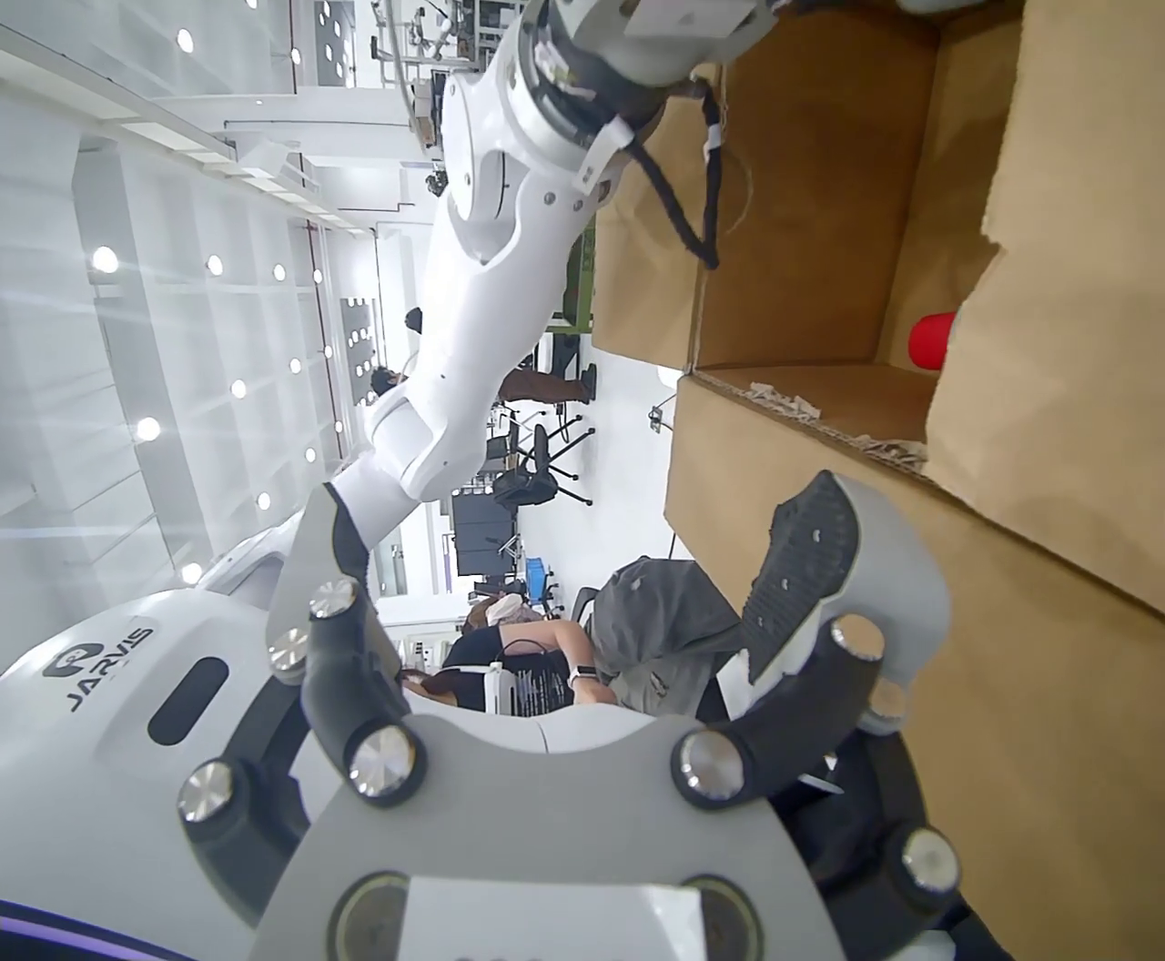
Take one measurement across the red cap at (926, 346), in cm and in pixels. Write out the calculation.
Actual size ~ 3.1 cm
Opposite edges: (921, 369), (934, 314)
Size in pixels = sqrt((934 - 921)**2 + (369 - 314)**2) = 57 px
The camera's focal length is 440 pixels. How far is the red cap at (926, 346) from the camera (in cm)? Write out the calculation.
Distance from the camera = focal length * actual size / size in pixels = 440 * 3.1 / 57 = 23.9 cm
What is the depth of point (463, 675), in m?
1.101
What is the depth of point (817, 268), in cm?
29.0
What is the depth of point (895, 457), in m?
0.154
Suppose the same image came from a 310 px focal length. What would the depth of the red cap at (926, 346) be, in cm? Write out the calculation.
Distance from the camera = focal length * actual size / size in pixels = 310 * 3.1 / 57 = 16.9 cm
